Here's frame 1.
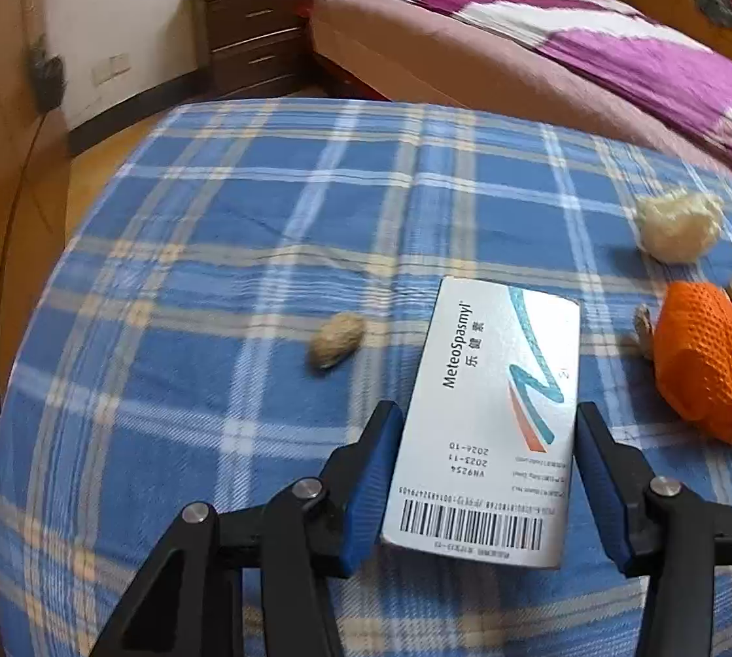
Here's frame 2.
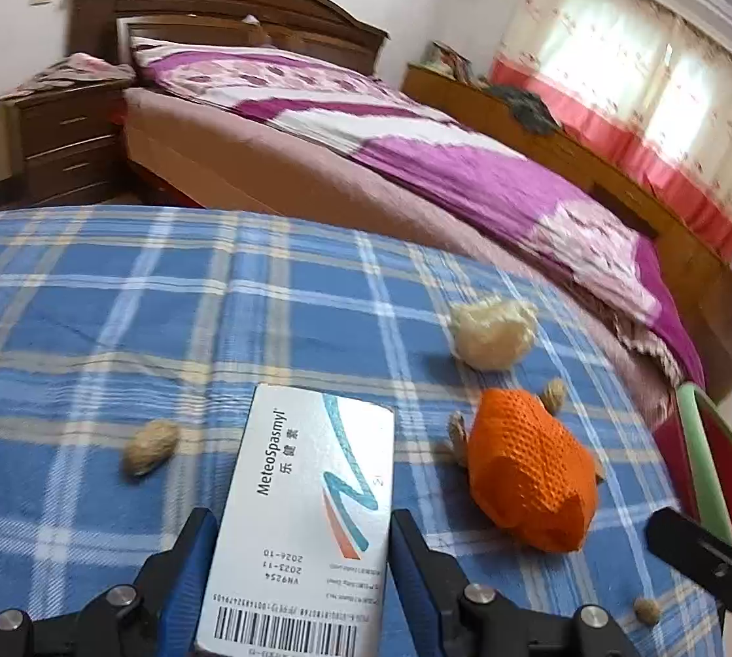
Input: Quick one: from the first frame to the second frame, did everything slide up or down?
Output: down
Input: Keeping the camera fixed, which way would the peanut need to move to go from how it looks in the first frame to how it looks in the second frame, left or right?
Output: left
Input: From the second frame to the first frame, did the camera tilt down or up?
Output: down
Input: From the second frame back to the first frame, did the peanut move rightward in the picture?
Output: yes
